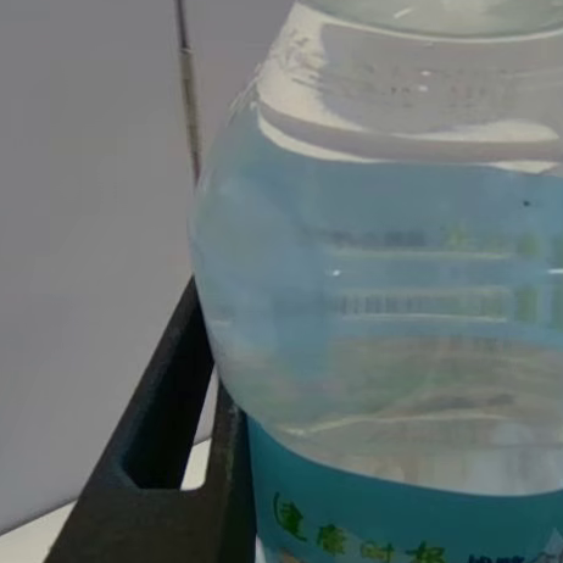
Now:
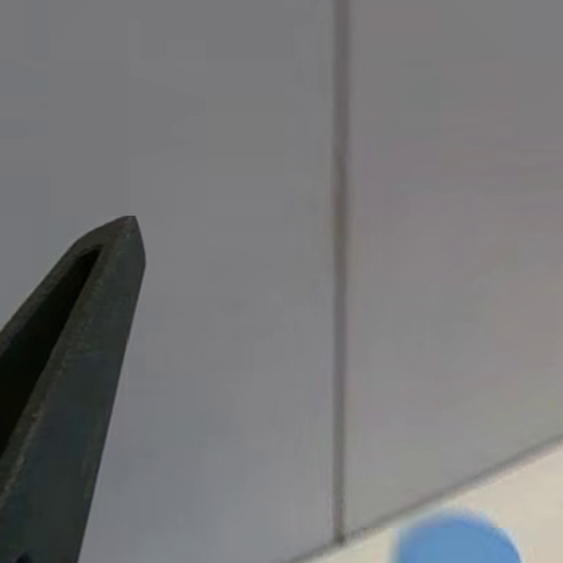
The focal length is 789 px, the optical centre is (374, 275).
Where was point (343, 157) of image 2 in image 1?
[185, 35]
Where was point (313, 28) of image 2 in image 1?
out of view
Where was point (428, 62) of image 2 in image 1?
out of view
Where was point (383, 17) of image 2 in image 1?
out of view
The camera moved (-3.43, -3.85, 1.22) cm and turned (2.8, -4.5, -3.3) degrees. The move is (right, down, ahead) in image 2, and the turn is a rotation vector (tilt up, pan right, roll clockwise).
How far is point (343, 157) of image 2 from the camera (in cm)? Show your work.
Same point in image 1: (185, 35)
Lens distortion: small
Without the rotation = (185, 35) rotated by (-2.8, 4.5, 3.3) degrees = (264, 71)
Shift in y = 71 − 157 = -86 px
Pixels from centre = 71 − 275 = -204 px
Depth = (focal length × move down − pixels from centre × move ahead) / shift = (789 × (-3.85) − (-204) × 1.22) / (-86) = (-3037.65 − (-248.88)) / (-86) = -2788.77 / (-86) = 32.4 cm
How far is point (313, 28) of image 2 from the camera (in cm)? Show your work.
Same point in image 1: out of view, so can't triangulate
Estimated depth ≈ 29.0 cm
